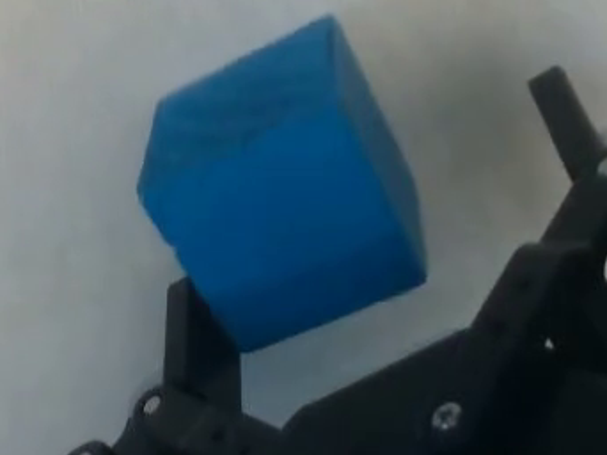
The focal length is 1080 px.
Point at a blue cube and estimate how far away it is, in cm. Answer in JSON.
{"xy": [279, 189], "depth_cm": 21.9}
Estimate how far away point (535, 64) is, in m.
0.264
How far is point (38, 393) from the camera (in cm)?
32.9
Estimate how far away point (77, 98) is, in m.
0.272
